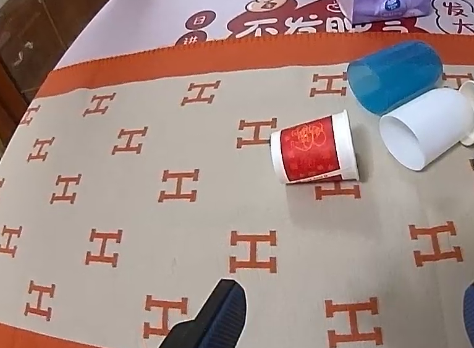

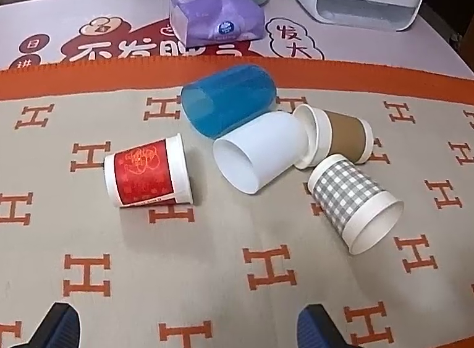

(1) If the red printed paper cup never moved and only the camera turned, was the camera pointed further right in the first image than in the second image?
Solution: No.
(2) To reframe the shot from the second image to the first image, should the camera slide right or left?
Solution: Left.
